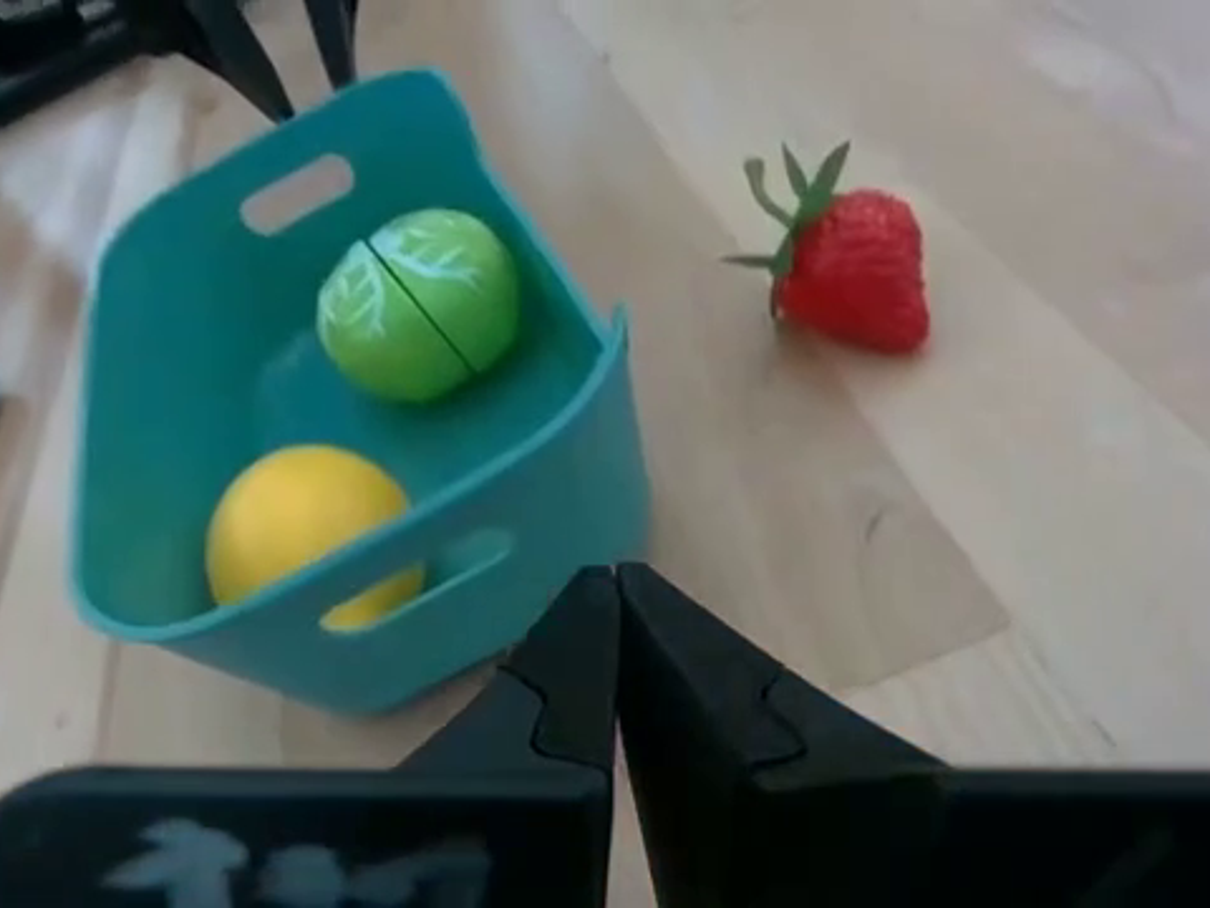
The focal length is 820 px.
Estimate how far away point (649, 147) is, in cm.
26.3
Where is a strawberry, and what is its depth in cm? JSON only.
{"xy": [843, 266], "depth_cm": 16.8}
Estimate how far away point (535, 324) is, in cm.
22.1
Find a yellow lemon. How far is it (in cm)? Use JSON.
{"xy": [311, 495], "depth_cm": 16.0}
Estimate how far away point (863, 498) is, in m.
0.16
